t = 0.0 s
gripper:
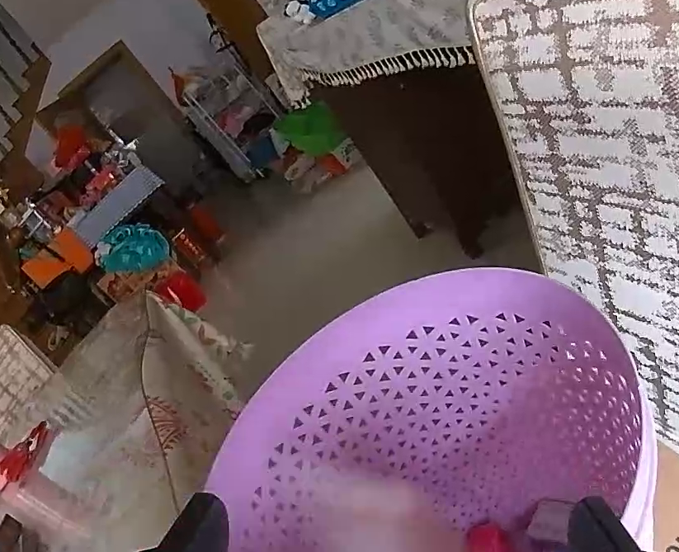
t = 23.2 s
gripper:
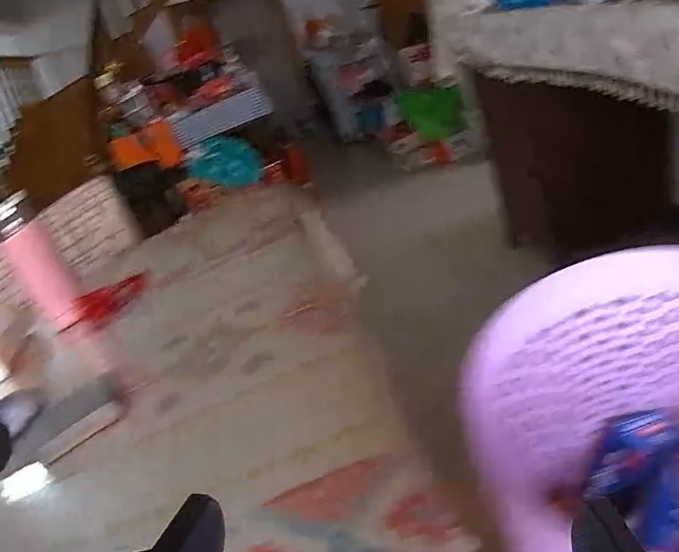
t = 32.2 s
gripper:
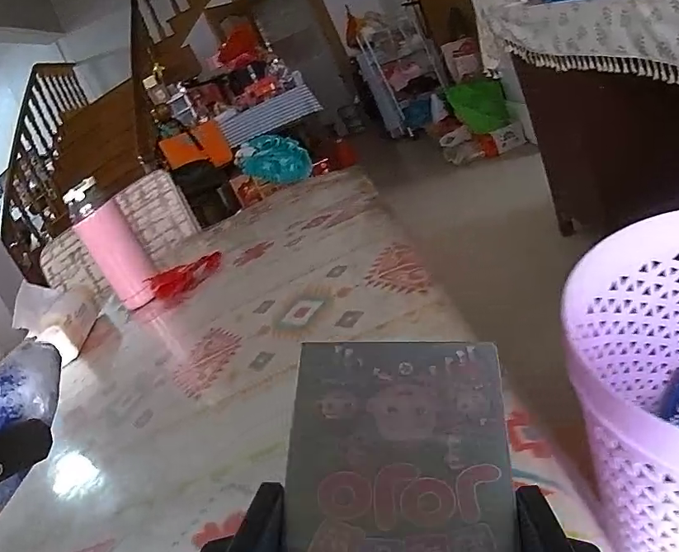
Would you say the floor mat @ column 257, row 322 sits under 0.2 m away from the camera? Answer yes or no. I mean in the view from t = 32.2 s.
no
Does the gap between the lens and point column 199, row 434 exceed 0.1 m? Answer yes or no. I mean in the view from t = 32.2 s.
yes
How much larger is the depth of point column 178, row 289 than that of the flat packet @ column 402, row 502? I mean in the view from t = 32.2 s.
Approximately 0.510 m.
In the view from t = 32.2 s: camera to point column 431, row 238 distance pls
Point column 431, row 238 sits about 2.284 m away.
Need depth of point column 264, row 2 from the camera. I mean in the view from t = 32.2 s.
4.458 m, roughly.
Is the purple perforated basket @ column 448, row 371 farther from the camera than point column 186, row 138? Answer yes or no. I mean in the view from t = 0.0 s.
no
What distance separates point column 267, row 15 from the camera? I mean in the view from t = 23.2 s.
The camera is 4.466 m from point column 267, row 15.
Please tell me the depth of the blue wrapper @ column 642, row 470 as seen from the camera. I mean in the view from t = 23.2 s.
I'd say 0.271 m.
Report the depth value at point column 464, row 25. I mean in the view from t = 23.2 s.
Approximately 1.418 m.
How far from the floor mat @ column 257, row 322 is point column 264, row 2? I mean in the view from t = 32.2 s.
roughly 4.929 m
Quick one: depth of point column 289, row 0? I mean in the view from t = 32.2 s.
Approximately 4.477 m.
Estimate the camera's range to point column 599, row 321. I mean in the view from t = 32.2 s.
That's 0.282 m.
